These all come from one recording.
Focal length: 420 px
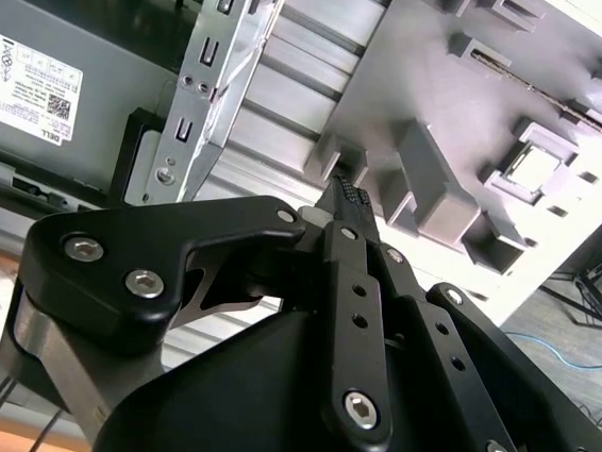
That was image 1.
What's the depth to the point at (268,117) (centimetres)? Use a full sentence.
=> The z-distance from the camera to the point at (268,117) is 36.6 cm.
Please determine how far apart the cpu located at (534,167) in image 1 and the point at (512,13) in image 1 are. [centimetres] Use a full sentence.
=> Between the cpu located at (534,167) in image 1 and the point at (512,13) in image 1, the distance is 12.9 cm.
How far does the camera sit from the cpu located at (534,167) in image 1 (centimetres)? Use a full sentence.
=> Measured from the camera, the cpu located at (534,167) in image 1 is 35.2 cm away.
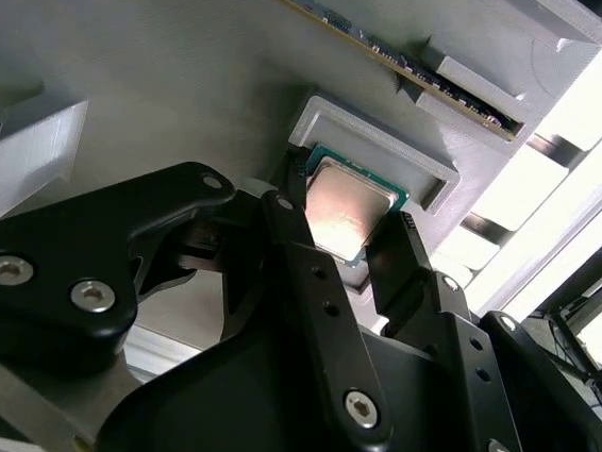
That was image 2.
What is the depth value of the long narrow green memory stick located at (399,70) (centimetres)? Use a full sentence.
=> The long narrow green memory stick located at (399,70) appears at a camera distance of 11.3 cm.
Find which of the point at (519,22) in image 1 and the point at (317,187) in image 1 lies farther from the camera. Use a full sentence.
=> Of the point at (519,22) in image 1 and the point at (317,187) in image 1, the more remote from the camera is the point at (317,187) in image 1.
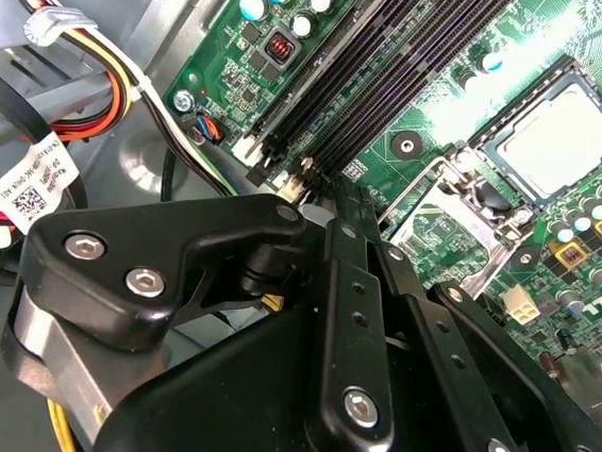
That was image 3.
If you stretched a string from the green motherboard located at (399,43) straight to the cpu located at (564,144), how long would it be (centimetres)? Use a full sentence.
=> The distance of the green motherboard located at (399,43) from the cpu located at (564,144) is about 7.0 cm.
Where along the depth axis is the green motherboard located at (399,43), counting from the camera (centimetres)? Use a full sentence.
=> The picture puts the green motherboard located at (399,43) at a depth of 14.1 cm.
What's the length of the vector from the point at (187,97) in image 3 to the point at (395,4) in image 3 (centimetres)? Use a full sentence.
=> The direct distance between the point at (187,97) in image 3 and the point at (395,4) in image 3 works out to 7.9 cm.
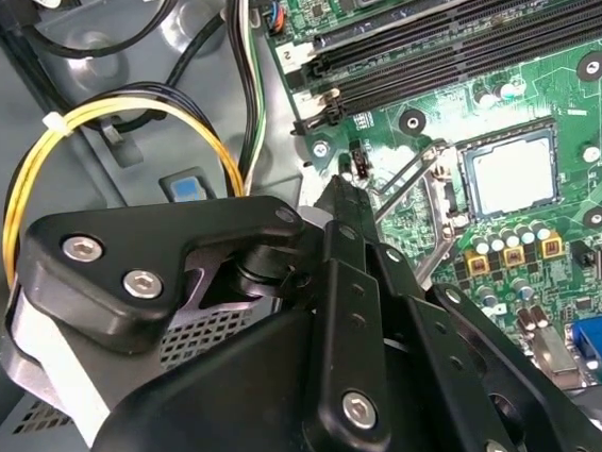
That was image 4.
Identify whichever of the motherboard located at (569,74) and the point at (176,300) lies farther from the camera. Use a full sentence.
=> Given the motherboard located at (569,74) and the point at (176,300), the farther one from the lens is the motherboard located at (569,74).
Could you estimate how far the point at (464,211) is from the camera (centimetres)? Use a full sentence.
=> The point at (464,211) appears at a camera distance of 20.7 cm.
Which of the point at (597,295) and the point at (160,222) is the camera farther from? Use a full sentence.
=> Of the point at (597,295) and the point at (160,222), the camera is farther from the point at (597,295).
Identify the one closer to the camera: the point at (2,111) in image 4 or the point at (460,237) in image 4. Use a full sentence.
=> The point at (2,111) in image 4 and the point at (460,237) in image 4 differ in depth, and the closer of them is the point at (2,111) in image 4.
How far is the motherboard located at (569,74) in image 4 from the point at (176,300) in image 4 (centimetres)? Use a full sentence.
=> distance from the motherboard located at (569,74) in image 4 to the point at (176,300) in image 4 is roughly 18.4 cm
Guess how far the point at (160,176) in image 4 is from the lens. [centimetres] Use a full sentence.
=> The depth of the point at (160,176) in image 4 is 22.7 cm.
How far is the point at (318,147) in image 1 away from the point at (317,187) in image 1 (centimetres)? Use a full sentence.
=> The point at (317,187) in image 1 lies at a distance from the point at (318,147) in image 1 of about 4.2 cm.
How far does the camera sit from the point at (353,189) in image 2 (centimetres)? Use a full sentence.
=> The camera is separated from the point at (353,189) in image 2 by 14.5 cm.
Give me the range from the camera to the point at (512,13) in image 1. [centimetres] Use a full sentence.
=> The camera is separated from the point at (512,13) in image 1 by 28.6 cm.
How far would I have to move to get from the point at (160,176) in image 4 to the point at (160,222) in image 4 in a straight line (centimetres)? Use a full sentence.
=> The direct distance between the point at (160,176) in image 4 and the point at (160,222) in image 4 works out to 14.5 cm.
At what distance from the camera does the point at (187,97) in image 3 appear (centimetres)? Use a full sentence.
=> The estimated depth of the point at (187,97) in image 3 from the camera is 15.7 cm.
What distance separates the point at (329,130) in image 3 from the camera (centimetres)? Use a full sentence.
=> From where the picture was taken, the point at (329,130) in image 3 is about 15.6 cm away.
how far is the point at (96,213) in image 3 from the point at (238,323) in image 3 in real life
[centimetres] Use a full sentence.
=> The direct distance between the point at (238,323) in image 3 and the point at (96,213) in image 3 works out to 15.2 cm.
